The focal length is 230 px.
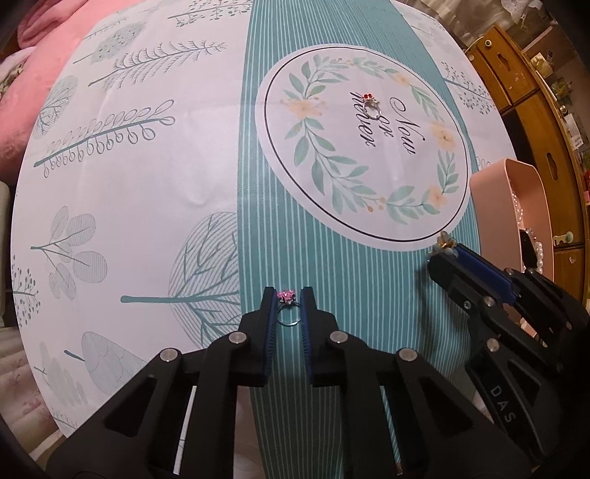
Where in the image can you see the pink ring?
(287, 307)

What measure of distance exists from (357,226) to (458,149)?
0.145 metres

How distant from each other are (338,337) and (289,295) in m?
0.057

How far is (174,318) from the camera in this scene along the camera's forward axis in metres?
0.122

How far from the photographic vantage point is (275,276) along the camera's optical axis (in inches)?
5.24

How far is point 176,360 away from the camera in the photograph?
0.211 feet

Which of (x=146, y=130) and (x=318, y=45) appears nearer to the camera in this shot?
(x=146, y=130)

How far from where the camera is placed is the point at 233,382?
6.5 centimetres

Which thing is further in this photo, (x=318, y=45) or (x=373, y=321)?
(x=318, y=45)

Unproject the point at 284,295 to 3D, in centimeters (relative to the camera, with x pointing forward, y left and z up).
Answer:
(13.1, 0.3, -3.7)

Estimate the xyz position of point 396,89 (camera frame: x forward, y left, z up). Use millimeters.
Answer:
(166, -101, 134)

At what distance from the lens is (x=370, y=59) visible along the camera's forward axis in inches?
6.61

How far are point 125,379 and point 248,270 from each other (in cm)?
13.5

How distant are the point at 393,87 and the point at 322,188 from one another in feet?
0.441

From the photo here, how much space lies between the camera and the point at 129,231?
0.125 metres

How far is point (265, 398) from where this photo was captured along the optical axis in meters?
0.122

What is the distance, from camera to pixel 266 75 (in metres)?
0.151
